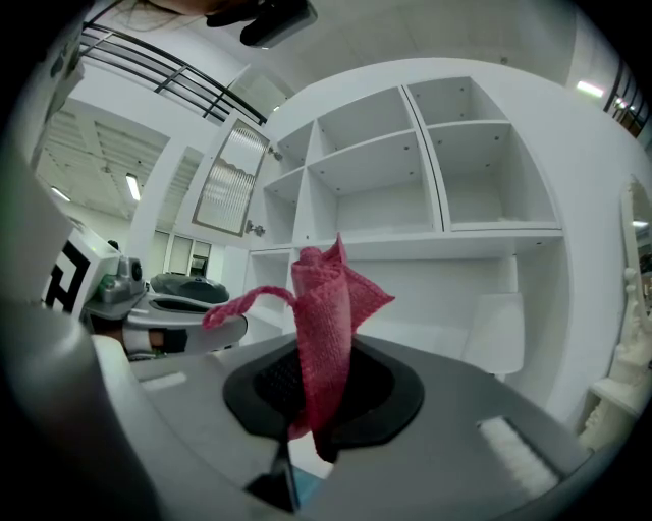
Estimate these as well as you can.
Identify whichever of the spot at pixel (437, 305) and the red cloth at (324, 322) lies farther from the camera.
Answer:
The spot at pixel (437, 305)
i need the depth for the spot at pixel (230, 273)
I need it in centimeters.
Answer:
134.0cm
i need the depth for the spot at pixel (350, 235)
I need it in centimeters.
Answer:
64.2cm
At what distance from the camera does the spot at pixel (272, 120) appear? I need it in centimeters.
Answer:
167.0cm
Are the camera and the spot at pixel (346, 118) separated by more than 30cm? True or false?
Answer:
True
